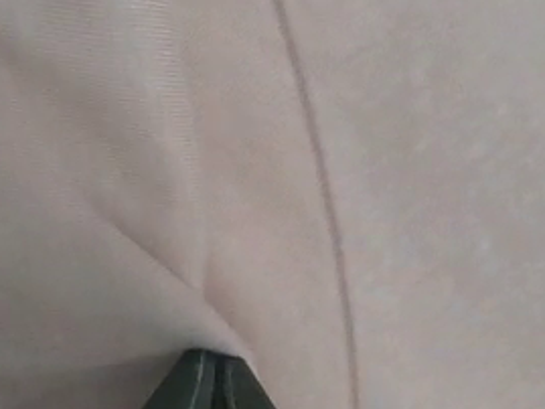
Estimate depth: the point at (412, 221). (Unit: millimeters) Answer: 158 mm from the camera.
quick check: the point at (414, 369) or the point at (100, 132) closer to cam? Answer: The point at (100, 132), I think.
What is the depth value of the point at (489, 132) (millimeters)? Answer: About 159 mm.
